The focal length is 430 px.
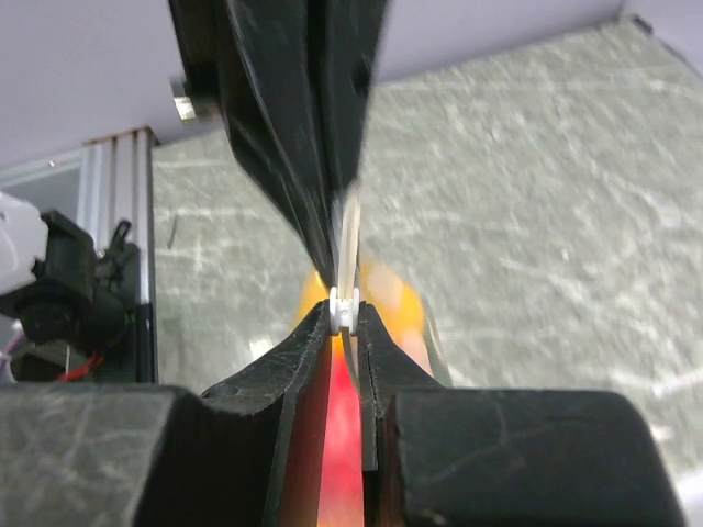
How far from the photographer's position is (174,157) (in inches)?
22.68

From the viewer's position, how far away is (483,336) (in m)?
0.411

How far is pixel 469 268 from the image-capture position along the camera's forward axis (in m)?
0.449

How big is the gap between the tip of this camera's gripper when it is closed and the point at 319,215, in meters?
0.037

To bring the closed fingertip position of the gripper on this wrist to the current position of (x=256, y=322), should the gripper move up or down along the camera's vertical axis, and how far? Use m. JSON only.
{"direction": "down", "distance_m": 0.044}

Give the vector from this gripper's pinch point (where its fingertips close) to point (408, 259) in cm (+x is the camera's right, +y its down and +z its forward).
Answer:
(5.7, -2.0, 31.2)

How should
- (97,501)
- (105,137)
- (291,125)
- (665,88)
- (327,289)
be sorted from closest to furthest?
(97,501)
(291,125)
(327,289)
(665,88)
(105,137)

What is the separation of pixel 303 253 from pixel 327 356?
363mm

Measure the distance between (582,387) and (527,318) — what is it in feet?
0.247

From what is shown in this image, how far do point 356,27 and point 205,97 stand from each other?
0.256 ft

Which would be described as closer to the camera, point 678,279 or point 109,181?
point 678,279

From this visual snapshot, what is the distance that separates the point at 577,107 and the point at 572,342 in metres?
0.318

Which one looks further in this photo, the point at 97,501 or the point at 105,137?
the point at 105,137

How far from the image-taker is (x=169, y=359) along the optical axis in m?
0.434

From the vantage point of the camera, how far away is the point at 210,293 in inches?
18.34

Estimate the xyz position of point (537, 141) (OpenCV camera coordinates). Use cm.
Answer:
(21.7, -14.7, 52.4)

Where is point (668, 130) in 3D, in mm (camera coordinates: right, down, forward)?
(371, -158, 513)

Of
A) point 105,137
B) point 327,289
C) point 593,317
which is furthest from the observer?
point 105,137

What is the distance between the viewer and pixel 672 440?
352 mm

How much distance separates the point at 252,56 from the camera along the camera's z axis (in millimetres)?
123

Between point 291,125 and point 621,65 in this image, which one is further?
point 621,65

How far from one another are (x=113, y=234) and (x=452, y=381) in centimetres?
39.9

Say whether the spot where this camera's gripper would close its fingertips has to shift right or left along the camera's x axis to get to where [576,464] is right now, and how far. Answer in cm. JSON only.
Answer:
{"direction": "right", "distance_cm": 2.1}

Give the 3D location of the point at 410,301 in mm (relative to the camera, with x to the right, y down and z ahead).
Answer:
(27, 22, 234)

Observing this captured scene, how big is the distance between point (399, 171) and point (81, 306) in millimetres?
357

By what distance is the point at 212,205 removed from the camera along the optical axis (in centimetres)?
52.7

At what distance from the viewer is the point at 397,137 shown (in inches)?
21.64
